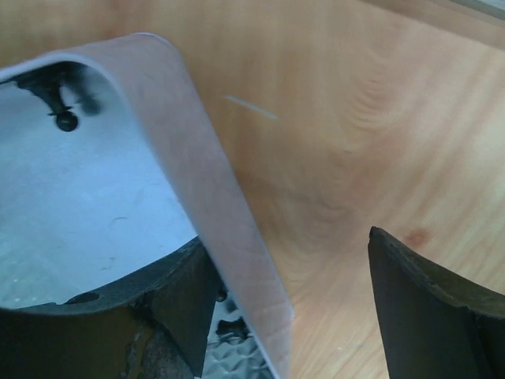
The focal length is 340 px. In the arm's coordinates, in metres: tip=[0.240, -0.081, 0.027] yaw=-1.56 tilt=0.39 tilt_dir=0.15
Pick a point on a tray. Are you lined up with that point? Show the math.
Tray: pixel (204, 181)
Spot straight below the gripper: (299, 208)
Offset right in the image ≈ -0.035 m
Offset up in the image ≈ 0.028 m
Image right, in the arm's axes = (cos(yaw), sin(yaw)) = (cos(-1.56), sin(-1.56)) = (0.011, -1.000)
Image up, in the arm's axes = (-sin(yaw), cos(yaw)) = (1.000, 0.011)
Move = offset right * image right + offset up * image up = -0.035 * (0.011, -1.000) + 0.028 * (1.000, 0.011) = (0.028, 0.035) m
New position = tip + move = (0.240, -0.081) + (0.028, 0.035) = (0.268, -0.046) m
Length of the move = sqrt(0.028^2 + 0.035^2) = 0.045 m
Lined up (within 0.02 m)? 0.045 >= 0.02, so no
